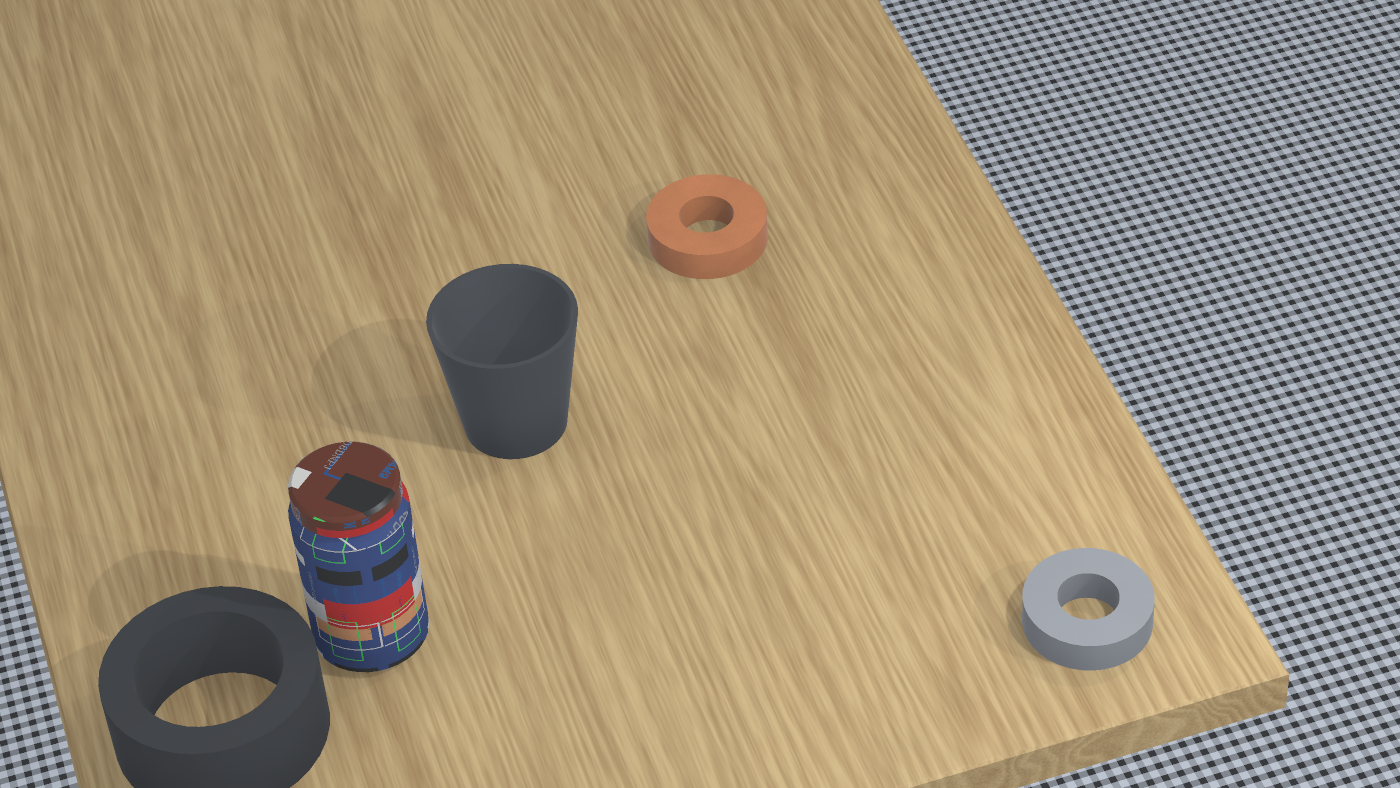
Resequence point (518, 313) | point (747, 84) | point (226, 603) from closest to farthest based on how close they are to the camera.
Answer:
point (226, 603)
point (518, 313)
point (747, 84)

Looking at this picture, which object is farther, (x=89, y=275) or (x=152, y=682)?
(x=89, y=275)

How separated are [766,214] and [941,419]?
181 mm

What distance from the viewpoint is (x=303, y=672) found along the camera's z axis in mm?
1684

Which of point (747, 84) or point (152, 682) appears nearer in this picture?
point (152, 682)

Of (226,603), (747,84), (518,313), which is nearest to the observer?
(226,603)

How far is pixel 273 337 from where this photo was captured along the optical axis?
6.329ft

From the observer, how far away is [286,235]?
199.1 cm

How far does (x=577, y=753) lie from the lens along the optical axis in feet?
5.578

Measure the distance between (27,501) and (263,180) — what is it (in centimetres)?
28.1

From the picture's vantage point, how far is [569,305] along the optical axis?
71.73 inches

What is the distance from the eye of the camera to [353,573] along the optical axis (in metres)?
1.685

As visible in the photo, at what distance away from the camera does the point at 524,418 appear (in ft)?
5.976

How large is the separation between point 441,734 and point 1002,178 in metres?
1.718

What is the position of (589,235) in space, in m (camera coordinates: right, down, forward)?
(-0.065, -0.093, 1.977)

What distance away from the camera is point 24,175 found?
6.700 ft

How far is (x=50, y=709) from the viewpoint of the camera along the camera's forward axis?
290.6 centimetres

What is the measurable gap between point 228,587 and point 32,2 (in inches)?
23.21

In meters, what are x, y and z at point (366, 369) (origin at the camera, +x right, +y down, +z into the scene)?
(-0.189, -0.014, 1.906)

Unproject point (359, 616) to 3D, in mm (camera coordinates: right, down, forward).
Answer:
(-173, 113, 1707)

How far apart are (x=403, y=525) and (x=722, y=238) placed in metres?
0.338

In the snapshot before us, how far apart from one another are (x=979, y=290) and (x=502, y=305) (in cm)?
27.8
